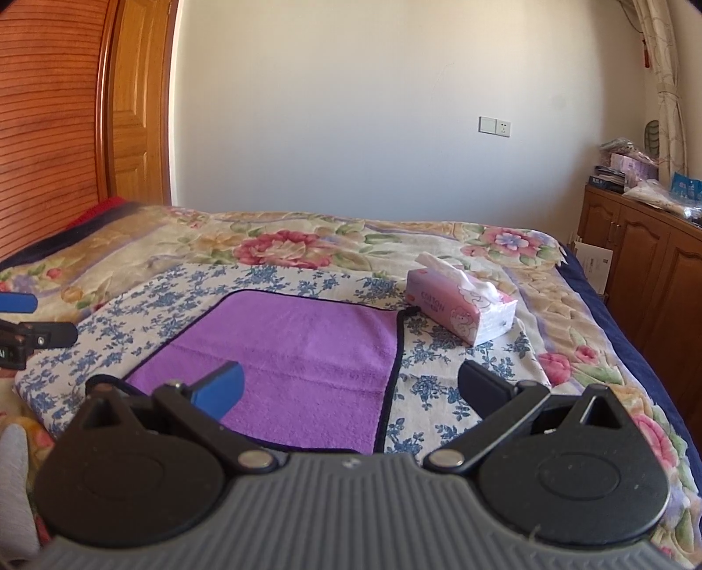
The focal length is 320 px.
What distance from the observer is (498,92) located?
134.8 centimetres

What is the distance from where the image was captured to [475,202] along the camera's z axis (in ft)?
5.337

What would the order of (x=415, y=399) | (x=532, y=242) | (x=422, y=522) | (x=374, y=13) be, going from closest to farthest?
(x=422, y=522)
(x=415, y=399)
(x=532, y=242)
(x=374, y=13)

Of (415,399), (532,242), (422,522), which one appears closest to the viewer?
(422,522)

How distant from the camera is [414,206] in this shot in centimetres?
170.1

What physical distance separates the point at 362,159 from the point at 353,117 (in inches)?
9.32

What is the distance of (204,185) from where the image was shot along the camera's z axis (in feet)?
6.115

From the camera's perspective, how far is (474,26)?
3.953ft

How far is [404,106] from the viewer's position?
148.7 centimetres

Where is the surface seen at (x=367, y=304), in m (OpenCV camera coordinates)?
(0.024, 0.029, 0.527)

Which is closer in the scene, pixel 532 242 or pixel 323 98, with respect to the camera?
pixel 532 242

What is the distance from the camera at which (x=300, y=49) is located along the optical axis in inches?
55.87

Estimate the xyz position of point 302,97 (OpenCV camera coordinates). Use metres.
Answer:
(-0.276, -1.034, 1.549)

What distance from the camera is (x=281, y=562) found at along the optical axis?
0.032 m

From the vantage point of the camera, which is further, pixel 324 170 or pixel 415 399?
pixel 324 170

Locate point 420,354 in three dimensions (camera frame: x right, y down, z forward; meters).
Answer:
(0.086, 0.086, 0.405)

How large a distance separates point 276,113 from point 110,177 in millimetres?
1039

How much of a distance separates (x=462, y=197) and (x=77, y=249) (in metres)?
1.706

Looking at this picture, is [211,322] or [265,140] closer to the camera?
[211,322]

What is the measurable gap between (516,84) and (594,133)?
53.6 cm

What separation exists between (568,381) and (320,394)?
1.136 ft

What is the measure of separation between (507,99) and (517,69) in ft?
0.650

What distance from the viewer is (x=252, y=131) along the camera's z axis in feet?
5.480
